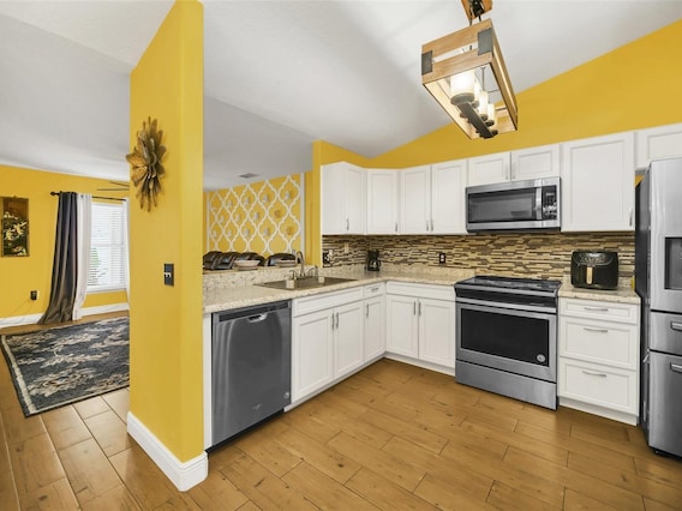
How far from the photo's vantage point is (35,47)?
1873 millimetres

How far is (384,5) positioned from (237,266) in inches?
86.4

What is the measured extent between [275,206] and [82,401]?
12.5ft

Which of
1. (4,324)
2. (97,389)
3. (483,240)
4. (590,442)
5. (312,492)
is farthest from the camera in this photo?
(4,324)

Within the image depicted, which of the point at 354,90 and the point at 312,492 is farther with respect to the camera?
the point at 354,90

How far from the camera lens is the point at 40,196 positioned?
186 inches

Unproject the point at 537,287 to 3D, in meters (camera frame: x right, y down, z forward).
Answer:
(1.57, 0.25, 2.55)

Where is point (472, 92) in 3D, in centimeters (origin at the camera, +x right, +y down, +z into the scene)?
(58, -73, 142)

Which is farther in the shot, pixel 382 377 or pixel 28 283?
pixel 28 283

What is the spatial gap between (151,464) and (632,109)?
4265 millimetres

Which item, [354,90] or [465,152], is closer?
[354,90]

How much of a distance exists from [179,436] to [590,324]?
107 inches

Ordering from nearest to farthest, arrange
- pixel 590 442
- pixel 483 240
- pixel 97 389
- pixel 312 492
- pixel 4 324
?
1. pixel 312 492
2. pixel 590 442
3. pixel 97 389
4. pixel 483 240
5. pixel 4 324

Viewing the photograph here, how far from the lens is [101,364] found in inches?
125

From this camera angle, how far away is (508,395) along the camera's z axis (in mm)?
2564

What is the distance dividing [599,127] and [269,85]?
110 inches

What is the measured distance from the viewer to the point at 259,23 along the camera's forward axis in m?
1.89

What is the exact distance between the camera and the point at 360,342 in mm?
2939

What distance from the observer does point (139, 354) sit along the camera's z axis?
6.67 ft

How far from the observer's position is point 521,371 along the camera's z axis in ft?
8.23

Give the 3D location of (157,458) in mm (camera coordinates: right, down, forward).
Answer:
(-1045, 1159, 1799)

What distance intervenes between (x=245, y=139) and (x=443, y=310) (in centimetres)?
276

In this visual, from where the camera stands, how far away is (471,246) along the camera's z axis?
3.35 metres
